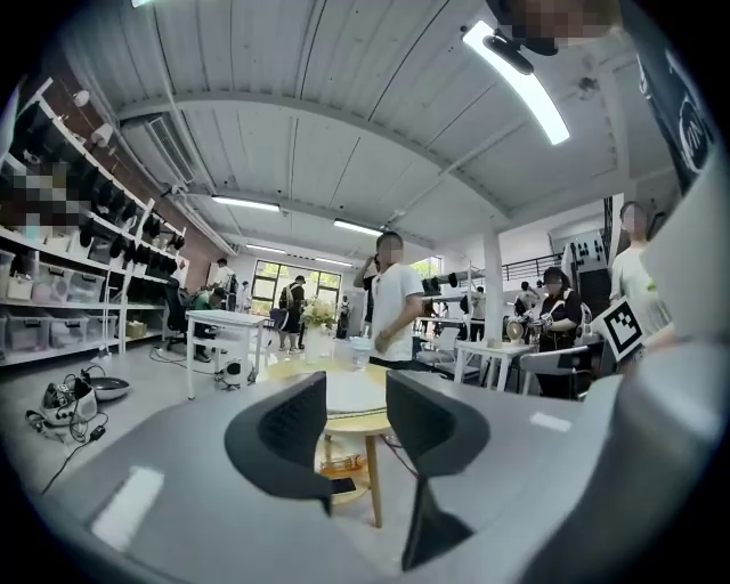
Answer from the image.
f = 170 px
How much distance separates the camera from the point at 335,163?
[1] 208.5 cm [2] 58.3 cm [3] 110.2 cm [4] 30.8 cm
1
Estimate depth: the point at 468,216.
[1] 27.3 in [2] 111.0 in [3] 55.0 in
2
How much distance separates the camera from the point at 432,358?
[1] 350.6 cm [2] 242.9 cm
2
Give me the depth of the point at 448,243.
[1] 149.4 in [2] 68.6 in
1
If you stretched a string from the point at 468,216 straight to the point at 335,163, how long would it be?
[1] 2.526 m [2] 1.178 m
1
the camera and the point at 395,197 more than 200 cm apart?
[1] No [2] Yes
2
